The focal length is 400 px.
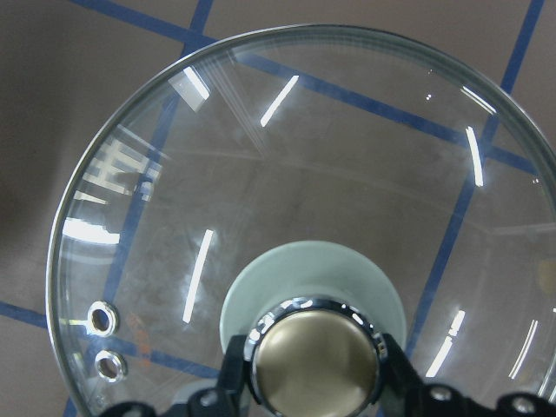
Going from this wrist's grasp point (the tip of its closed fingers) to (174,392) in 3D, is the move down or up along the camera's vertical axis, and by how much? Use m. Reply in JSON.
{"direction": "down", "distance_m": 0.044}

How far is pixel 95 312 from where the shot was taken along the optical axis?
0.202 metres

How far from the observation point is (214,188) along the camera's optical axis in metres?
0.266

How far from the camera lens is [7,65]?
0.286 metres

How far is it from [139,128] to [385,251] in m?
0.198

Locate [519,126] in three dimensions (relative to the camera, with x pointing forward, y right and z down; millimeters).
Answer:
(182, 107, -36)

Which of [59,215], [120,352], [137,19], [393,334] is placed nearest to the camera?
[393,334]

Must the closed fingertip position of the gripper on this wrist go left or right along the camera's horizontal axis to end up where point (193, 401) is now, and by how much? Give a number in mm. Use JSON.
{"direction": "left", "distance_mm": 35}

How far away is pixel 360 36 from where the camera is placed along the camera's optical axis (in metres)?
0.176

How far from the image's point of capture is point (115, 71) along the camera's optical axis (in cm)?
29.0

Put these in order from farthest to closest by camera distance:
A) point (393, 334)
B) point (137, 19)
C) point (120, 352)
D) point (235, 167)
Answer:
1. point (137, 19)
2. point (235, 167)
3. point (120, 352)
4. point (393, 334)

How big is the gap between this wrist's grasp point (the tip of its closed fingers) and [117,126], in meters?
0.131

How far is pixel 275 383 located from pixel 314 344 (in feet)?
0.059

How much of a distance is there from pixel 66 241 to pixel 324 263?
122mm

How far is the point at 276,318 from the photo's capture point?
0.134 metres

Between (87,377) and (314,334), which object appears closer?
(314,334)

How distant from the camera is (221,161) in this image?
0.260 meters

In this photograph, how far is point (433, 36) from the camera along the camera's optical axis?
30.1cm

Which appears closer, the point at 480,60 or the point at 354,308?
the point at 354,308

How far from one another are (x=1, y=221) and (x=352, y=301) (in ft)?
0.916

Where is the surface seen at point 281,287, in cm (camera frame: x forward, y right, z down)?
(15.4, -0.1, 3.1)

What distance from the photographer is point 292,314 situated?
0.132 meters

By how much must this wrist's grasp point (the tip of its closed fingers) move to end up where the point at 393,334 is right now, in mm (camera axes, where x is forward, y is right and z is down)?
(0, 33, -9)

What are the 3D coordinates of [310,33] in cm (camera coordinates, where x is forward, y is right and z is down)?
(17.8, 1.2, -7.6)

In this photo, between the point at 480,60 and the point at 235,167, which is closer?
the point at 235,167

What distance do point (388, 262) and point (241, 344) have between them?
188 mm

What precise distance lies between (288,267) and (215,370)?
0.400 feet
